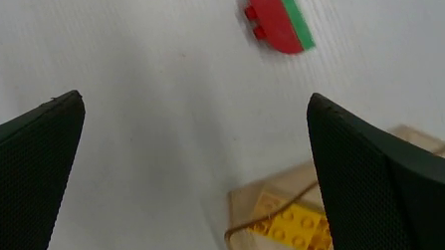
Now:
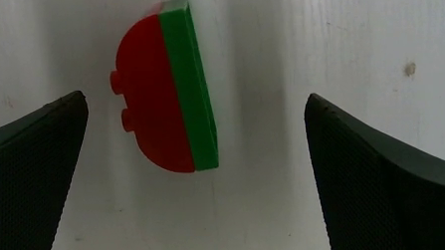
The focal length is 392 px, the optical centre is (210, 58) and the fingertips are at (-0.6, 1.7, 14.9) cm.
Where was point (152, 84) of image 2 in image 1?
[270, 7]
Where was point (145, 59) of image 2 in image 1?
out of view
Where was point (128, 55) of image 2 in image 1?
out of view
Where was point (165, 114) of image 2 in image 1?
[280, 22]
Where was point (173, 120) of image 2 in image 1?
[285, 24]
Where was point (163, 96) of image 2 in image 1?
[277, 12]
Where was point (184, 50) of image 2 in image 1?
out of view
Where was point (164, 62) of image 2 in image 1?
out of view
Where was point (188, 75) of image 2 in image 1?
out of view
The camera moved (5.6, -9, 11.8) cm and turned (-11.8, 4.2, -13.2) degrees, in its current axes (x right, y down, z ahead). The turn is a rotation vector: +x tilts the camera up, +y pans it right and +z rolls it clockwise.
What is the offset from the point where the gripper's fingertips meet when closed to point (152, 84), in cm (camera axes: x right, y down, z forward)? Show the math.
Same point in image 1: (270, 7)
Lens distortion: small
Corrected for the turn = (270, 7) rotated by (11.8, -4.2, 13.2) degrees = (263, -64)
Parallax in y = -64 - 84 = -148 px
Pixels from centre = -64 - 58 = -122 px
Depth = (focal length · move down - pixels from centre · move ahead) / parallax = (392 · (-9) - (-122) · 11.8) / (-148) = (-3528 - (-1439.6)) / (-148) = -2088.4 / (-148) = 14.1 cm
Right of the camera = (x - centre x) · depth / focal length = (152 - 210) · 14.1 / 392 = -2.1 cm
Down from the camera = (y - centre y) · depth / focal length = (84 - 58) · 14.1 / 392 = 0.9 cm
Offset = (right, down, depth) - fingertips = (-2.1, 0.9, 14.1) - (-0.6, 1.7, 14.9) = (-1.5, -0.8, -0.8) cm
Would the fingertips close on that exact spot? maybe
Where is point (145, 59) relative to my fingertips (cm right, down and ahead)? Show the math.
Same point in image 1: out of view, so can't triangulate
Estimated depth ≈ 13.7 cm
Right of the camera = (x - centre x) · depth / focal length = (145 - 210) · 13.7 / 392 = -2.3 cm
Down from the camera = (y - centre y) · depth / focal length = (59 - 58) · 13.7 / 392 = 0.0 cm
Offset = (right, down, depth) - fingertips = (-2.3, 0.0, 13.7) - (-0.6, 1.7, 14.9) = (-1.7, -1.7, -1.2) cm
Would the fingertips close on that exact spot? no
